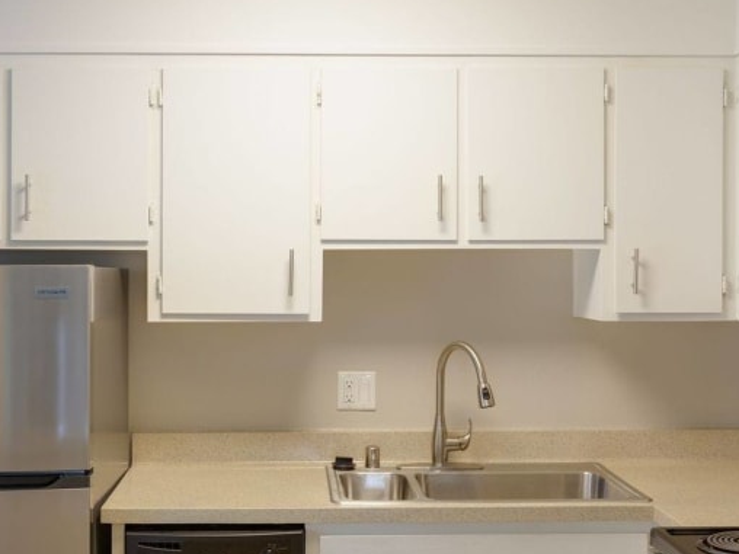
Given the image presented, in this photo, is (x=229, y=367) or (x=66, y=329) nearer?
(x=66, y=329)

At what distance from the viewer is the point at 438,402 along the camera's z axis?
341cm

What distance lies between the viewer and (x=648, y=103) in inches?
125

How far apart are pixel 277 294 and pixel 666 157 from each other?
3.77 ft

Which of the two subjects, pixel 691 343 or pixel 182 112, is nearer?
pixel 182 112

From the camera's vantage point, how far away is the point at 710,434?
3.60 m

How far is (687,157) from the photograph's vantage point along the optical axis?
3198 millimetres

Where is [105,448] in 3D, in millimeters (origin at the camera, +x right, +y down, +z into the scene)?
(-705, 459, 2954)

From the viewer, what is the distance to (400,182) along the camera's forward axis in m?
3.11

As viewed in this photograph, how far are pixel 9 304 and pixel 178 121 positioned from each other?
0.70 m

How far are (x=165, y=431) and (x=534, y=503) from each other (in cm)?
119

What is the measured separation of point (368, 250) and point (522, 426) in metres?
0.74

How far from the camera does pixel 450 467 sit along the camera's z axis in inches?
134

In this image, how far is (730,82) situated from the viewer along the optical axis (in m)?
3.22

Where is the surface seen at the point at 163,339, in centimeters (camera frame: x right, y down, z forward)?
(-64, 19, 346)

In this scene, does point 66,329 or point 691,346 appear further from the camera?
point 691,346

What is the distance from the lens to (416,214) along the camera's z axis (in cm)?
312

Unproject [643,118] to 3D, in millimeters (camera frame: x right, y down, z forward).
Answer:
(756, -439, 3181)

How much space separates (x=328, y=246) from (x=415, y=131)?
0.40 m

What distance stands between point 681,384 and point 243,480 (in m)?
1.43

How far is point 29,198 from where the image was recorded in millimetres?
3008
